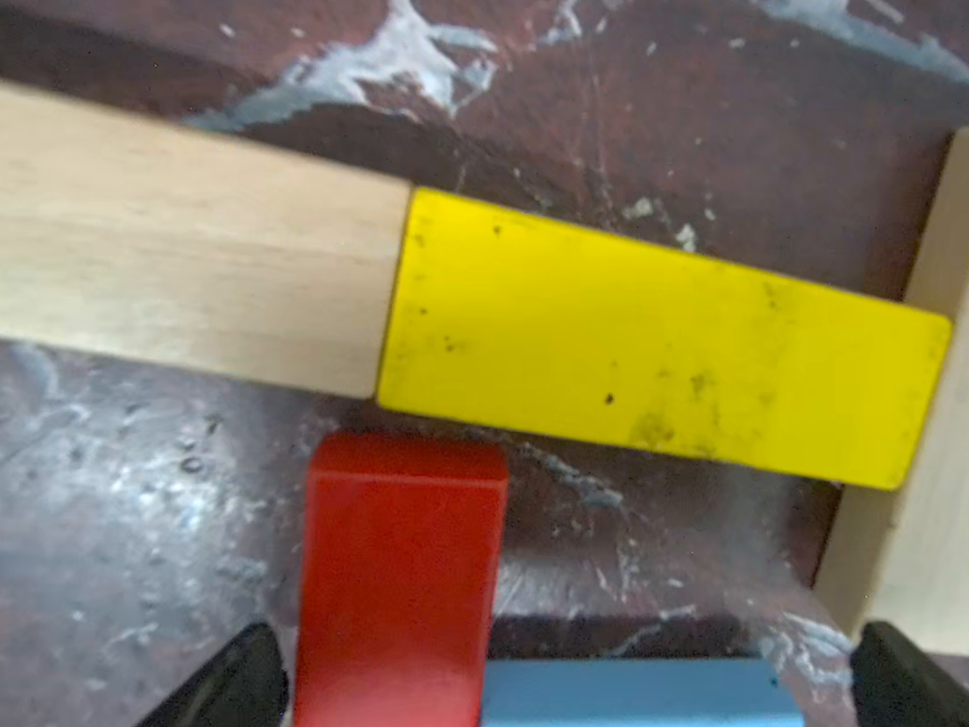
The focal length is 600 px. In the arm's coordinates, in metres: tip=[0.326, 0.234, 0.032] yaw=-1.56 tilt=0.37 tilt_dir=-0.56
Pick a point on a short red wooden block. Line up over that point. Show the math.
Short red wooden block: pixel (394, 638)
Going straight down, the gripper lands at: (548, 580)
Offset right in the image ≈ -0.027 m
Offset up in the image ≈ 0.002 m
Image right, in the arm's axes = (cos(yaw), sin(yaw)) = (cos(-1.56), sin(-1.56)) = (0.011, -1.000)
Image up, in the arm's axes = (-sin(yaw), cos(yaw)) = (1.000, 0.011)
Move = offset right × image right + offset up × image up = -0.027 × (0.011, -1.000) + 0.002 × (1.000, 0.011) = (0.002, 0.027) m
Target = tip + move = (0.326, 0.234) + (0.002, 0.027) = (0.328, 0.261) m
Length of the move = √(0.002² + 0.027²) = 0.027 m
Lined up already (within 0.02 m)? 0.027 ≥ 0.02, so no
